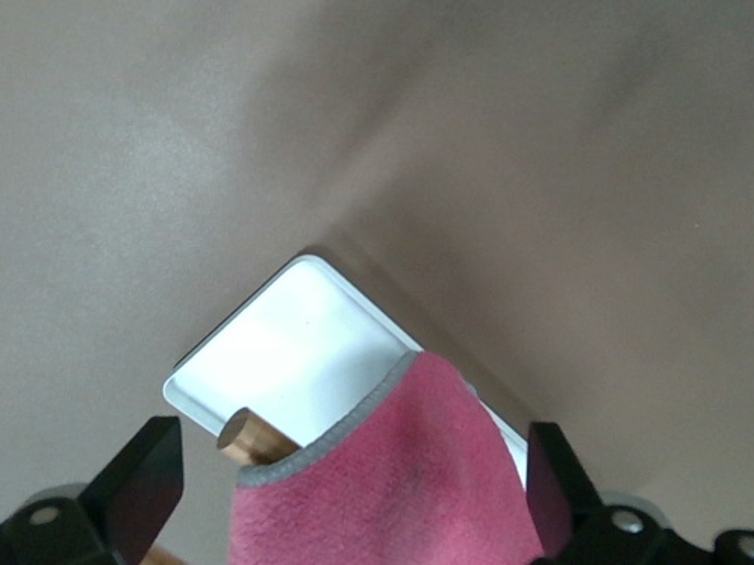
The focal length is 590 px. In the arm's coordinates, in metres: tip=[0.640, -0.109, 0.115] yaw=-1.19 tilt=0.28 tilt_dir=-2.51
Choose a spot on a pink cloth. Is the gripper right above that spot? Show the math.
Pink cloth: at (406, 503)
Where the gripper would land: (354, 428)
Offset right in the image ≈ 0.014 m
Offset up in the image ≈ -0.023 m
Image right, in the arm's axes = (cos(yaw), sin(yaw)) = (cos(-1.19), sin(-1.19)) = (0.372, -0.928)
Image up, in the arm's axes = (-sin(yaw), cos(yaw)) = (0.928, 0.372)
Move = offset right × image right + offset up × image up = 0.014 × (0.372, -0.928) + (-0.023) × (0.928, 0.372) = (-0.016, -0.022) m
Target = tip + move = (0.640, -0.109) + (-0.016, -0.022) = (0.624, -0.131) m
Distance to move = √((-0.016)² + (-0.022)²) = 0.027 m
Lined up (within 0.02 m)? 0.027 ≥ 0.02, so no
